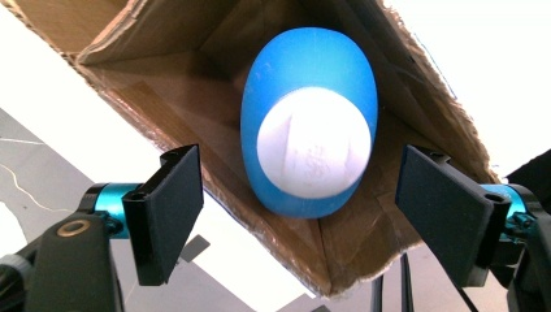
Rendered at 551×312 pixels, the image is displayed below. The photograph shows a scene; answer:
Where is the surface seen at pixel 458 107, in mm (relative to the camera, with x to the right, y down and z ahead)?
(68, -18, 105)

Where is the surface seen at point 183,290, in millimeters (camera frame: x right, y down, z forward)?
(-420, 615, 1285)

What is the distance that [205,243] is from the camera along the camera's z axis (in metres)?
0.36

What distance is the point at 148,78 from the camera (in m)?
0.14

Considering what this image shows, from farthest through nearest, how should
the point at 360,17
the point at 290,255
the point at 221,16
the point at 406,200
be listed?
the point at 221,16, the point at 290,255, the point at 360,17, the point at 406,200

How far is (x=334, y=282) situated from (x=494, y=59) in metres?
0.24

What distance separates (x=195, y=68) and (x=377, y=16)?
0.14 m

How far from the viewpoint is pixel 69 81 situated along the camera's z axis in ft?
0.97

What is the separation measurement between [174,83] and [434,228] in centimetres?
14.4

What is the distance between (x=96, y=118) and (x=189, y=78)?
188 millimetres

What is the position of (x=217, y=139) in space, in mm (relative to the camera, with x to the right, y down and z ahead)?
(-32, -9, 157)

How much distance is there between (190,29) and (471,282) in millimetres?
190

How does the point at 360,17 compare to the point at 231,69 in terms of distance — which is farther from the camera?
the point at 231,69

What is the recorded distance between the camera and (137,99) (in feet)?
0.39

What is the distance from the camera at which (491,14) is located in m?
0.24

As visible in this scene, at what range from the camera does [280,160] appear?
0.09 meters

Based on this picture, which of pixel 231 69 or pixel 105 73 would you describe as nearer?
pixel 105 73

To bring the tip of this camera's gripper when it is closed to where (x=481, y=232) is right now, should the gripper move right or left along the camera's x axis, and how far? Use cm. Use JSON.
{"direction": "right", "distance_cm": 3.9}

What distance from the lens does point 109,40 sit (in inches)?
4.05

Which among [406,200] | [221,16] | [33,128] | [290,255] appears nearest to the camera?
[406,200]

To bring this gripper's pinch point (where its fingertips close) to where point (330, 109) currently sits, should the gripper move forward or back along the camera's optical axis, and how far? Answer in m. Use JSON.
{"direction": "back", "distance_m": 0.031}

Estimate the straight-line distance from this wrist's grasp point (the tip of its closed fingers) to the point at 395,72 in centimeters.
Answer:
7.1

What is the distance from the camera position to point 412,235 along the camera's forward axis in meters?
0.14

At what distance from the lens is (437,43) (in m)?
0.25

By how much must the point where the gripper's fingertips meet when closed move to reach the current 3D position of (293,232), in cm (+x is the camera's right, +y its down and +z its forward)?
(0.0, 3.6, 4.7)

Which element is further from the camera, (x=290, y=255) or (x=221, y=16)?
(x=221, y=16)

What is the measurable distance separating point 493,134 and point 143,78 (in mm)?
310
